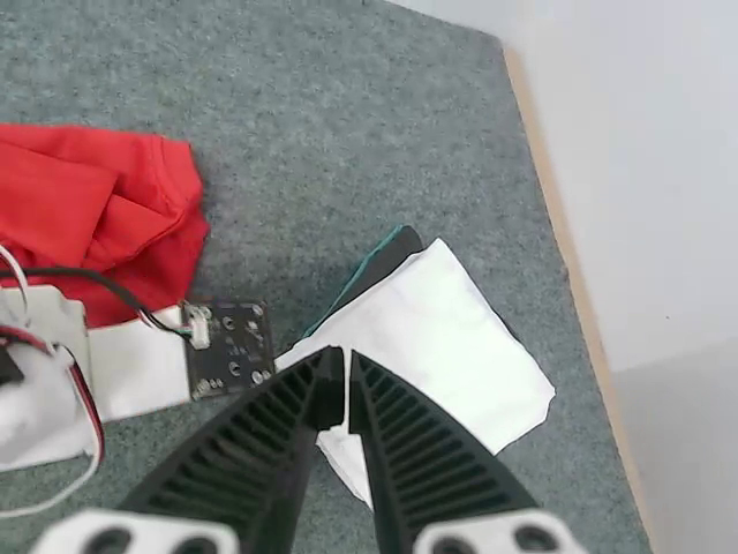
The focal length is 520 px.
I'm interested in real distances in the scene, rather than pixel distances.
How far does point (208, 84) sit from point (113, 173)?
0.380ft

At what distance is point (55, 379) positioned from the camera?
17.1 centimetres

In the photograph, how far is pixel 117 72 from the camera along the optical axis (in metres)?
0.379

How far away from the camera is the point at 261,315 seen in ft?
0.702

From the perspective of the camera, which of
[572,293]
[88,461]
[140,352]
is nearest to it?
[140,352]

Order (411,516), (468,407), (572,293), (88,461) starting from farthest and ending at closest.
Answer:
(572,293)
(468,407)
(88,461)
(411,516)

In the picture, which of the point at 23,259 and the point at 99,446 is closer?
the point at 99,446

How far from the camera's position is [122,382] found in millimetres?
195

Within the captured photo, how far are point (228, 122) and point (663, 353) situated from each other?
433 mm

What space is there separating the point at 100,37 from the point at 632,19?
0.464m

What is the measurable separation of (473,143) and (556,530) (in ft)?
1.649

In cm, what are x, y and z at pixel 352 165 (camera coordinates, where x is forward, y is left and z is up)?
(45.4, 2.5, 9.8)

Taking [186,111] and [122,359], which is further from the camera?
[186,111]

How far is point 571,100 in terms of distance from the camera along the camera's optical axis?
564mm

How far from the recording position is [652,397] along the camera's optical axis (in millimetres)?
496

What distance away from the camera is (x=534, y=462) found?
17.29 inches

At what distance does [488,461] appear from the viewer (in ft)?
0.303

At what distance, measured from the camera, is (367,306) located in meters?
0.348

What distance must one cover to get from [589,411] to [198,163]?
0.405 metres

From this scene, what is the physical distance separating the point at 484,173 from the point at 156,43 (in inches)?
12.50

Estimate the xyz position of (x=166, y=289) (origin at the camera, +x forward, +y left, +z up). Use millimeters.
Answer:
(338, 139, -7)

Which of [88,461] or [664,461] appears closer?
[88,461]

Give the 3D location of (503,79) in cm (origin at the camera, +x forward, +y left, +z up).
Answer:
(60.3, -14.2, 23.0)
